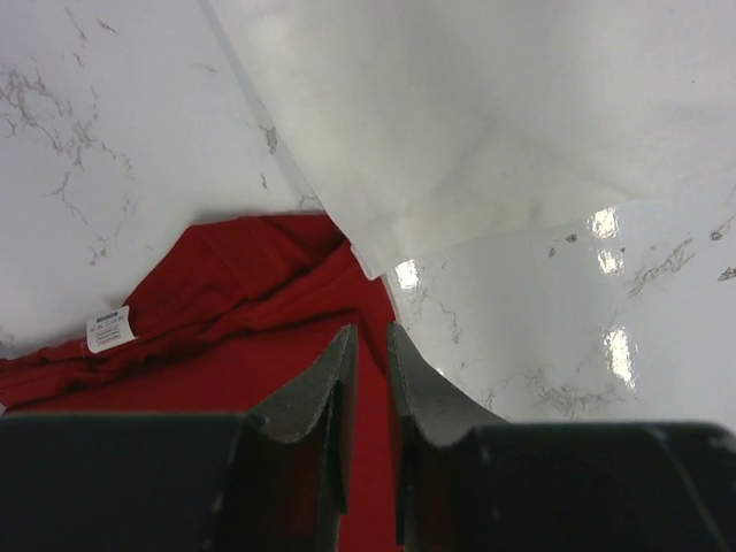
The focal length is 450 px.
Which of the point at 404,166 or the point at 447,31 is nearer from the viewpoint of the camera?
the point at 447,31

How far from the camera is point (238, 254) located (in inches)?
8.81

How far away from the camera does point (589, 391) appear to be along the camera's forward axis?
0.27 m

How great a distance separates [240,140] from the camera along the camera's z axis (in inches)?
8.47

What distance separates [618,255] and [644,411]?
113 millimetres

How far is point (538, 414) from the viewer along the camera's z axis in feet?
0.93

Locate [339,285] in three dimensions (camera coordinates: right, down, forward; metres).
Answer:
(-0.017, 0.004, 0.225)

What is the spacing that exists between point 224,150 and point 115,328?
0.12m

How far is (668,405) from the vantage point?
0.27m

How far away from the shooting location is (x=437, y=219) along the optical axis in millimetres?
228

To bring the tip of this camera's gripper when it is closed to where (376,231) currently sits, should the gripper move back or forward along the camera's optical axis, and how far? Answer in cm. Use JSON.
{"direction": "forward", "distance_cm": 8.3}

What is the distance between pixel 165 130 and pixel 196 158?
0.02 meters

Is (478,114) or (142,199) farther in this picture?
(142,199)

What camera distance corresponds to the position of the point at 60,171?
0.745 feet

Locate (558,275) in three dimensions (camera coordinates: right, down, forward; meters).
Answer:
(0.097, -0.001, 0.238)

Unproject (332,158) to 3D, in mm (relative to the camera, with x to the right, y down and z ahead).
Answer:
(-20, -57, 216)

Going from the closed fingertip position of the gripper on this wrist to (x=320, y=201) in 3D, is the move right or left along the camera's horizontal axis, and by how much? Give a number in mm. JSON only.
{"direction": "left", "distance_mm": 26}

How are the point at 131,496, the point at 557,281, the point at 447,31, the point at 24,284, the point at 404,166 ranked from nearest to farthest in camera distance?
the point at 131,496 → the point at 447,31 → the point at 404,166 → the point at 557,281 → the point at 24,284

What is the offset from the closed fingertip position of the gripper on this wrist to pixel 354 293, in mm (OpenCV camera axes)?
(-8, -10, 82)

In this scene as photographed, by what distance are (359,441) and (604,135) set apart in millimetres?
208

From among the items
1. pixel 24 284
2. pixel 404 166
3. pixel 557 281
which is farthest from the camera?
pixel 24 284

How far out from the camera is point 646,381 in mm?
267

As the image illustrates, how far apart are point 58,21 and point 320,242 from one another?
150 millimetres

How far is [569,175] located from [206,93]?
174 mm

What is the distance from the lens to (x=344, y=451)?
0.10 m

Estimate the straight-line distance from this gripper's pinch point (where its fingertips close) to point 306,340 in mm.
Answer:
103

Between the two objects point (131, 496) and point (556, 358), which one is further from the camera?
point (556, 358)
